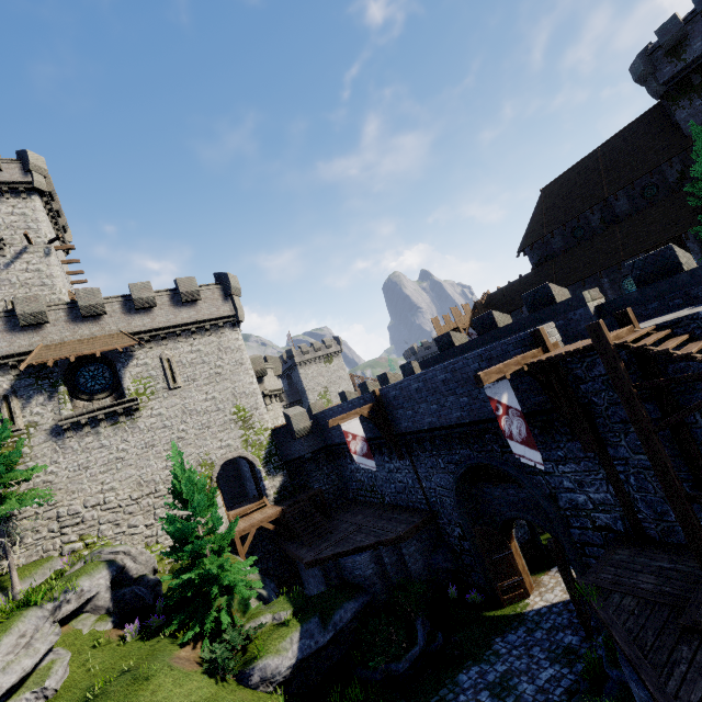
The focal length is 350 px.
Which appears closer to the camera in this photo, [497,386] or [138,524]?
[497,386]

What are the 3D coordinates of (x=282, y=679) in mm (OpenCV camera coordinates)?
(-2512, 12036, 12859)

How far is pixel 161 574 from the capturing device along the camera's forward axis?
1967 cm

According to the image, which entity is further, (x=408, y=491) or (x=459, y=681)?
(x=408, y=491)

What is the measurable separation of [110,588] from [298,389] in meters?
49.7

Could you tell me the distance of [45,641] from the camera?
12406 millimetres

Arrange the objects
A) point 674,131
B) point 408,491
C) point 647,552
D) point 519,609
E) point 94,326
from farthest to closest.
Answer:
point 674,131
point 94,326
point 408,491
point 519,609
point 647,552

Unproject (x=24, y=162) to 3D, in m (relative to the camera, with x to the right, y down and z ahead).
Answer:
(-26.41, -15.22, 28.41)

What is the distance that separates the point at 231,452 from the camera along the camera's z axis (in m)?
24.8

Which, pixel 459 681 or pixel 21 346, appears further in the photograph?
pixel 21 346

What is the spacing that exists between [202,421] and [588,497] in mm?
22340

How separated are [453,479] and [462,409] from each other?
4153mm

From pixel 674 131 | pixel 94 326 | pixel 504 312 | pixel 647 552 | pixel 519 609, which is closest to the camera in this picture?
pixel 647 552

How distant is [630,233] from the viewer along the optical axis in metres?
29.4

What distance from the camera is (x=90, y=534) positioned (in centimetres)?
1956

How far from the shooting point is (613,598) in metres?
8.84

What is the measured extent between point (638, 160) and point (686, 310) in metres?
29.5

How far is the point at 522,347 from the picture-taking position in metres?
11.8

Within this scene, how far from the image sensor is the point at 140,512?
21109 millimetres

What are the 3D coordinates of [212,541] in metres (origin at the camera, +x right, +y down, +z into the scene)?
(-6.34, 8.69, 16.03)

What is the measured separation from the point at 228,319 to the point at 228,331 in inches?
36.7

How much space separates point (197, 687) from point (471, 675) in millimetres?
9436

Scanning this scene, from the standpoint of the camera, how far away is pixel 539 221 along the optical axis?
3803 centimetres
